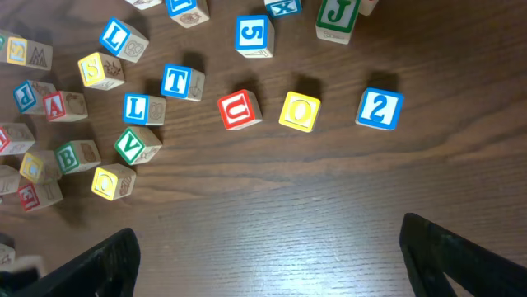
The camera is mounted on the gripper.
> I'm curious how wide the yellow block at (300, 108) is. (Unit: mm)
roughly 30 mm
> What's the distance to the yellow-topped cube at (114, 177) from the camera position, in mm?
Close to 287 mm.
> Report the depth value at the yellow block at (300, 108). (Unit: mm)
I'd estimate 233 mm.
